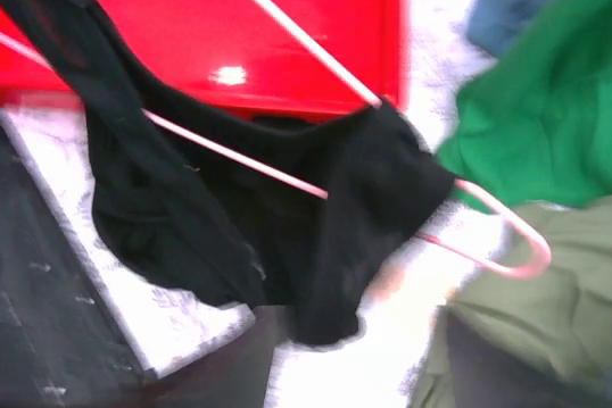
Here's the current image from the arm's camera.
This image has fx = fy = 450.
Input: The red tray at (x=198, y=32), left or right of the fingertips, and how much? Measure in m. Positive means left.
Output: 0.173
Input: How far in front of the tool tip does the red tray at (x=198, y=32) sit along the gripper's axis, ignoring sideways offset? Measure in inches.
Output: 15.5
